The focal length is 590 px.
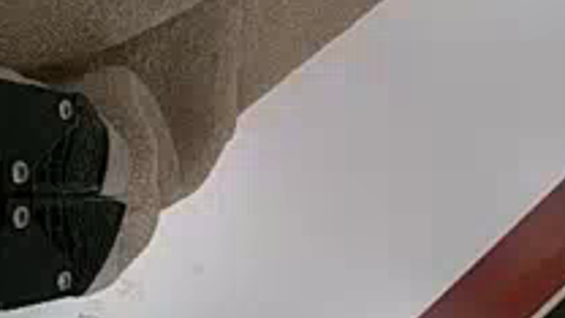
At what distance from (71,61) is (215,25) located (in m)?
0.07

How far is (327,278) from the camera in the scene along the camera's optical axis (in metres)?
0.50

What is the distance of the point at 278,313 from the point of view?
1.619ft

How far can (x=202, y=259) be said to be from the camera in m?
0.42

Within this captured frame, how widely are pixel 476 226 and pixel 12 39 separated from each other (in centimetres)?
44.7

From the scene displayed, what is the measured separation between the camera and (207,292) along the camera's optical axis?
44.0cm

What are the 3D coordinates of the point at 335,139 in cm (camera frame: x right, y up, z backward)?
(3.8, 1.3, -41.9)

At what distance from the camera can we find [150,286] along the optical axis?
41.1 centimetres

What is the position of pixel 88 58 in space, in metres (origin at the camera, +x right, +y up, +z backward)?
(-0.092, 0.047, -0.289)

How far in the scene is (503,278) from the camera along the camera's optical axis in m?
2.45

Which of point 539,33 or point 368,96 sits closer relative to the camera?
point 368,96

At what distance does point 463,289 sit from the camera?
2317 mm

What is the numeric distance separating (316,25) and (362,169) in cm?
13.8

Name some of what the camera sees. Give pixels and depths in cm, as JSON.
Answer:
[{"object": "towel", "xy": [145, 14], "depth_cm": 28.1}]

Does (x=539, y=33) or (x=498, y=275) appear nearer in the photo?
(x=539, y=33)

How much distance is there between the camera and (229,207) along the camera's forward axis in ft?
1.34

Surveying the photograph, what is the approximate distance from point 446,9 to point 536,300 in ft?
8.81

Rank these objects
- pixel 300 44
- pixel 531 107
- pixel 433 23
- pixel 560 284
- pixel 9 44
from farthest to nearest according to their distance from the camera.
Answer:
pixel 560 284 > pixel 531 107 > pixel 433 23 > pixel 300 44 > pixel 9 44
